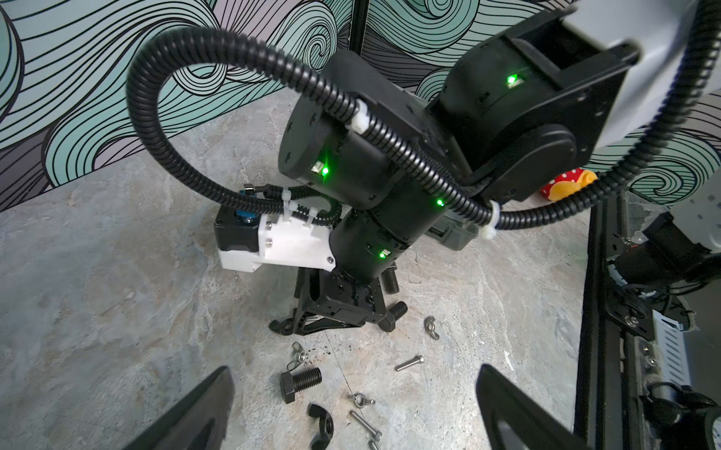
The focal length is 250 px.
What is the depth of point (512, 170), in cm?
12.2
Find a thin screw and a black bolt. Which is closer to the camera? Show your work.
Thin screw: at (417, 360), depth ~ 30.2 cm
Black bolt: at (294, 383), depth ~ 26.0 cm
Depths: 26.0 < 30.2
Answer: black bolt
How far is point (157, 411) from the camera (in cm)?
24.0
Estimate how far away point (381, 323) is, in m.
0.313
